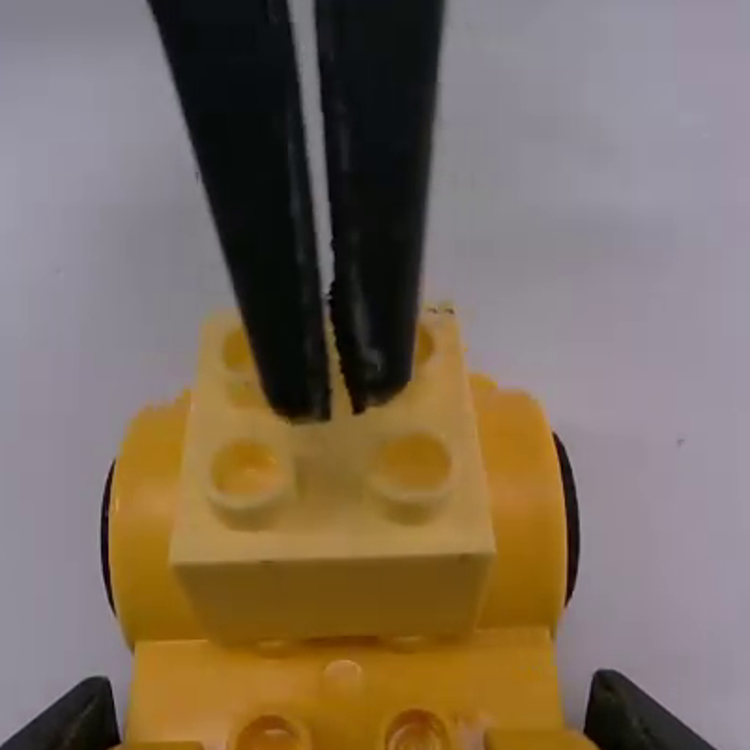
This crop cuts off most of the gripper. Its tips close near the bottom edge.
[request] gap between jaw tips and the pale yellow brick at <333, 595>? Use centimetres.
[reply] 2.6 cm
